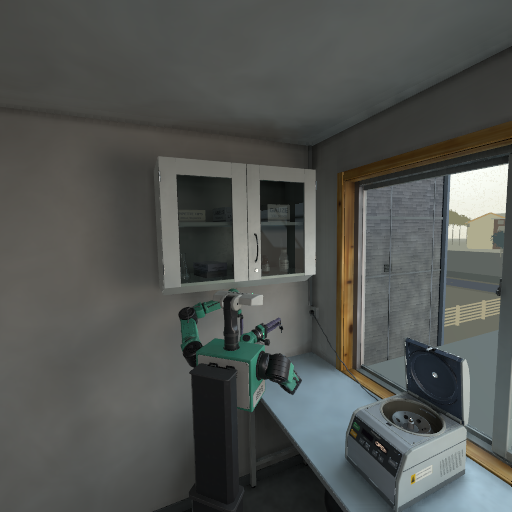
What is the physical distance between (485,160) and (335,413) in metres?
1.372

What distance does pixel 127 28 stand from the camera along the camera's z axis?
2.785ft

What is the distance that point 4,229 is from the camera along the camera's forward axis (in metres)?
1.384

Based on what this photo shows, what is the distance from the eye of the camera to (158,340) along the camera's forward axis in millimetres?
1721

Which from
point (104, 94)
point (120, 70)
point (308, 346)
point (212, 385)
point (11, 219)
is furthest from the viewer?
point (308, 346)

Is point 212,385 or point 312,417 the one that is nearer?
point 212,385

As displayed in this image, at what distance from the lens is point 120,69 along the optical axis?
1059 mm

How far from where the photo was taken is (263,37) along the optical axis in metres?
0.899

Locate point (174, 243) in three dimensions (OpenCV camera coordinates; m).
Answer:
(-0.407, -0.062, 1.375)

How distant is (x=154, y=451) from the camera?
176.1 cm

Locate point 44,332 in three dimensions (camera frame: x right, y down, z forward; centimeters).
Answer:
(-113.8, 41.2, 148.2)

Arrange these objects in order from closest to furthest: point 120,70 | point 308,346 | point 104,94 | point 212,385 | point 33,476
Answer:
point 212,385, point 120,70, point 104,94, point 33,476, point 308,346

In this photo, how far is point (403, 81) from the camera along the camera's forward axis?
3.881 feet

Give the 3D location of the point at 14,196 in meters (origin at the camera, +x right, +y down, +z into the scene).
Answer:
(-1.219, -0.300, 1.390)

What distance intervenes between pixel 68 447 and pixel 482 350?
609.5 centimetres

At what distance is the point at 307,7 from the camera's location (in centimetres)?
78.2

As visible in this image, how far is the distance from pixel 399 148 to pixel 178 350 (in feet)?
5.654

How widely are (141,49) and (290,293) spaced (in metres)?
1.643

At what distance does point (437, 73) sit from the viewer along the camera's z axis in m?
1.127

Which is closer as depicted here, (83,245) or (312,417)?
(312,417)

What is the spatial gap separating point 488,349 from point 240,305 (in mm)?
5845

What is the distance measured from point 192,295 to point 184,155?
34.72 inches

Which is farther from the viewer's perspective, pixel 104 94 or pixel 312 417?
pixel 312 417
